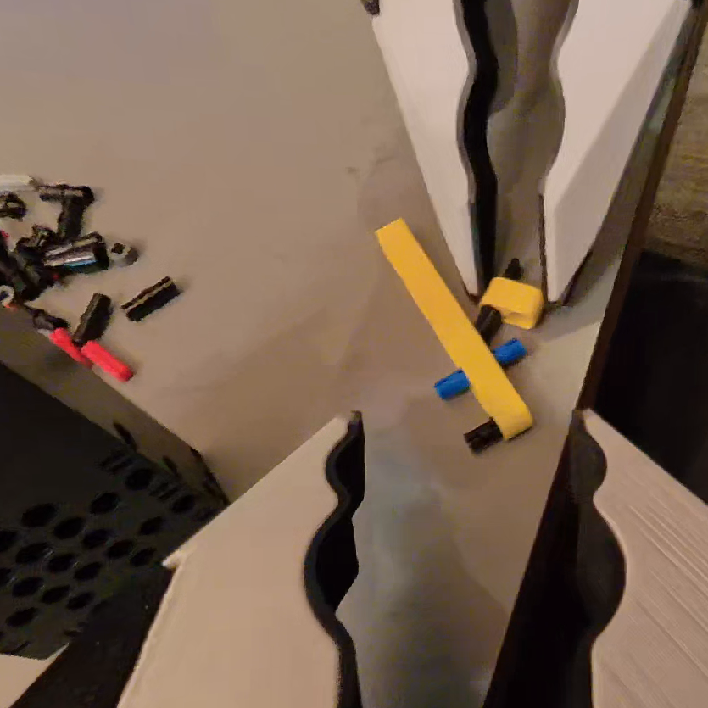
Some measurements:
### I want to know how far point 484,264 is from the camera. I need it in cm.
From the viewpoint of this photo, point 484,264 is 17.4 centimeters away.

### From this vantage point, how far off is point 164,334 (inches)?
The z-distance from the camera to point 164,334 is 8.1 inches.

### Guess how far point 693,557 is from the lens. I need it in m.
Point 693,557 sits 0.084 meters from the camera.

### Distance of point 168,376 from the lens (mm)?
Looking through the camera, point 168,376 is about 199 millimeters away.

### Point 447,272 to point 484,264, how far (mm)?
Point 447,272 and point 484,264 are 18 millimeters apart.

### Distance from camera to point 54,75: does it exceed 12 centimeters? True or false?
True

